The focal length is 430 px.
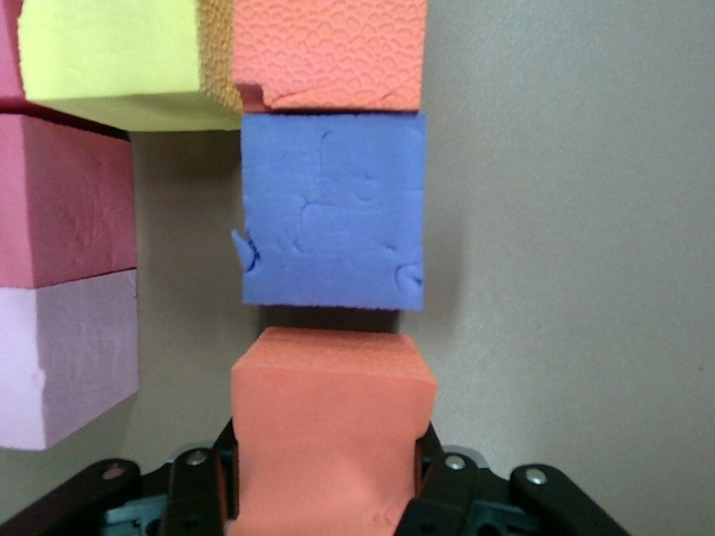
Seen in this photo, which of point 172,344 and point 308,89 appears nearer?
point 308,89

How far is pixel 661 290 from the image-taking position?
18.6 centimetres

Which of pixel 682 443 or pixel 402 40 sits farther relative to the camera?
pixel 682 443

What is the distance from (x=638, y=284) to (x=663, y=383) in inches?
1.84

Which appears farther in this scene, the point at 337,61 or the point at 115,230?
the point at 115,230

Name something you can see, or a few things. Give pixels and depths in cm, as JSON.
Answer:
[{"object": "yellow block", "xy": [113, 57], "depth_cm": 13.6}, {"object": "red block", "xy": [67, 195], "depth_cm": 16.2}, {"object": "purple block", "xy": [333, 213], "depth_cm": 13.7}, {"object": "orange block", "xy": [330, 429], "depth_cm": 12.5}, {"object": "pink block", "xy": [62, 362], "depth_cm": 16.4}]

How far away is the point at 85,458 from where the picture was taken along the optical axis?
0.732ft

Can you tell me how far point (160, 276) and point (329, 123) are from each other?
0.403ft

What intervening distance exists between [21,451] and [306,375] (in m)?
0.204

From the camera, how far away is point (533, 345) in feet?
0.637

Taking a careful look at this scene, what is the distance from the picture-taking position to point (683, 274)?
0.184 m

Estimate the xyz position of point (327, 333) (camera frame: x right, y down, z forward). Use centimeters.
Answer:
(-1.3, 2.4, 17.0)

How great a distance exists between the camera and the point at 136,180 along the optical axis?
0.659 ft

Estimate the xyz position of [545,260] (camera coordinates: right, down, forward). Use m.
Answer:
(0.081, -0.005, 0.189)

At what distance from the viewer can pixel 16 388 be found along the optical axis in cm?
15.5

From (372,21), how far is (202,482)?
0.133 m

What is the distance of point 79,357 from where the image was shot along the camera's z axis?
0.569 feet

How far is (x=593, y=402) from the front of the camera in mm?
195
